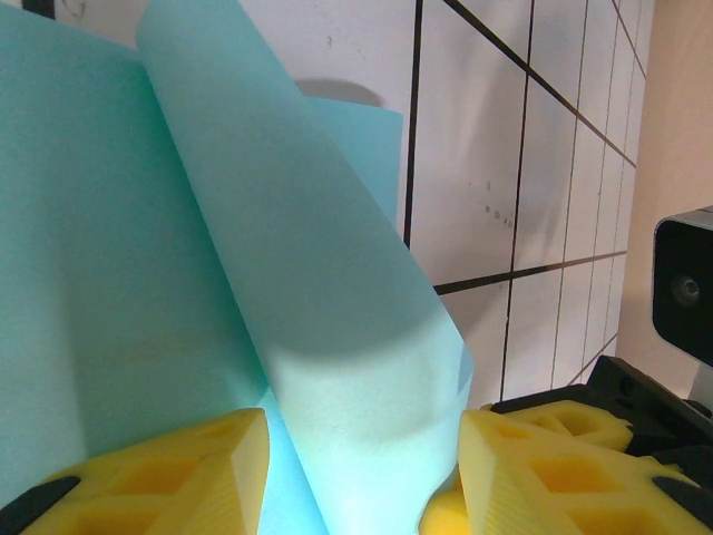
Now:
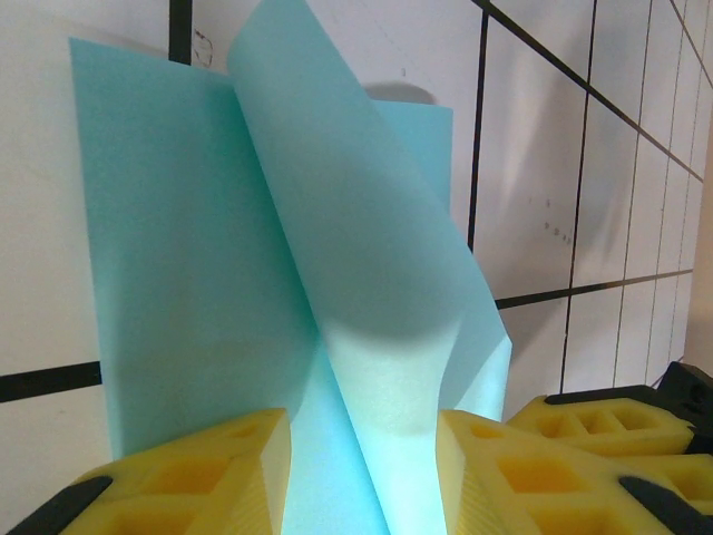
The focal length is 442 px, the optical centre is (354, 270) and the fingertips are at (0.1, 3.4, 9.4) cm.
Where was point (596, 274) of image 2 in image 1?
[537, 258]
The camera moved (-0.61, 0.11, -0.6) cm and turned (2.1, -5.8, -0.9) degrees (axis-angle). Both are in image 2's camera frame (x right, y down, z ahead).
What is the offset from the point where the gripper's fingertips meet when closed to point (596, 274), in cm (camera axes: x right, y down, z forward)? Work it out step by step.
Same point in image 1: (537, 258)
Lens distortion: small
With the camera's turn undone = (537, 258) rotated by (-2.1, 5.8, 0.9) degrees = (592, 277)
Shift in x = 592 − 596 = -4 px, too small to triangulate
Depth by eye ≈ 24.8 cm
Right of the camera = (x − centre x) × depth ÷ focal length = (596 − 354) × 24.8 ÷ 442 = 13.6 cm
Down from the camera = (y − centre y) × depth ÷ focal length = (274 − 270) × 24.8 ÷ 442 = 0.2 cm
From the fingertips = (right, down, depth) − fingertips = (13.6, 0.2, 24.8) − (0.1, 3.4, 9.4) = (13.5, -3.2, 15.4) cm
Between the fingers? no
